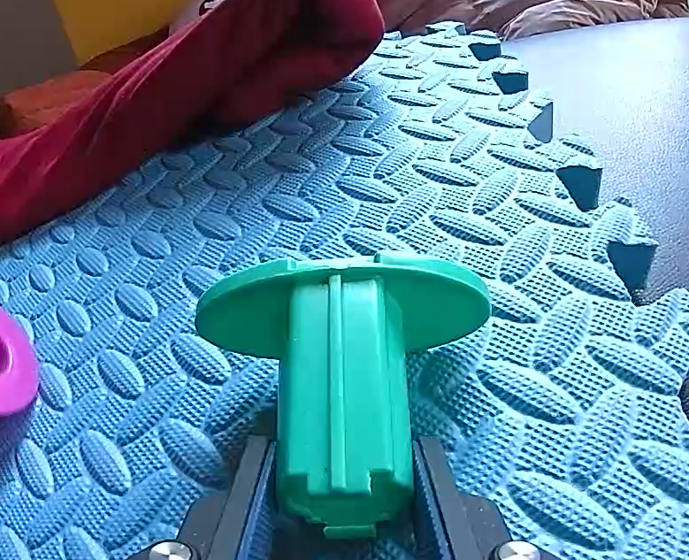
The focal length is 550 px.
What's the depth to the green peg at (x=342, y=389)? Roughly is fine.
about 11 centimeters
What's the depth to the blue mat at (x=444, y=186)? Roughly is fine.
about 20 centimeters
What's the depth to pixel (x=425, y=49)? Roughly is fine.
about 30 centimeters
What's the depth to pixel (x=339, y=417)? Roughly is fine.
about 10 centimeters
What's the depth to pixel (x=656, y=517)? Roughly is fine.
about 10 centimeters
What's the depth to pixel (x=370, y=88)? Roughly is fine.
about 28 centimeters
